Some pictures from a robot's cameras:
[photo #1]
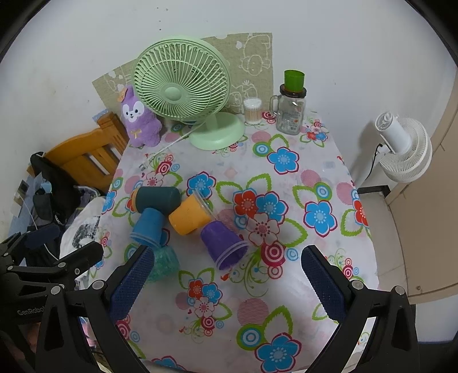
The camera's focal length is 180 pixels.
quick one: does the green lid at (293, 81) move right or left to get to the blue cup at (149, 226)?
left
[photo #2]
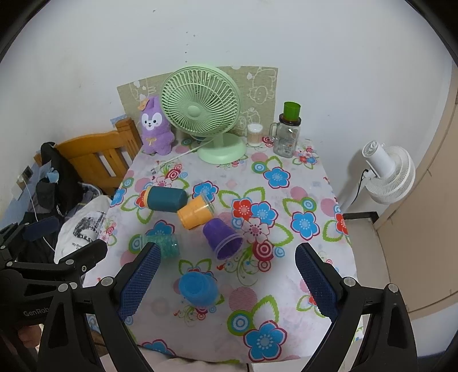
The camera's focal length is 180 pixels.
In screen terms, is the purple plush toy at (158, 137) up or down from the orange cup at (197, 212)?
up
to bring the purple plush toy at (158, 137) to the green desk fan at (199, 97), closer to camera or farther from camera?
closer
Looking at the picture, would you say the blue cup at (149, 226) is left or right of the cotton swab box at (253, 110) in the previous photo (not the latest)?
left
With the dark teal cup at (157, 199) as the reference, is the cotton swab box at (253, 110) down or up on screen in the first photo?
up
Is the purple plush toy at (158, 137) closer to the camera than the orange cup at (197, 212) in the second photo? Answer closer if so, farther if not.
farther
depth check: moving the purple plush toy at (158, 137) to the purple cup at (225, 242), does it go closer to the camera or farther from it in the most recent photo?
closer
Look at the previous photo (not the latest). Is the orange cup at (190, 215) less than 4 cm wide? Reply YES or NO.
NO
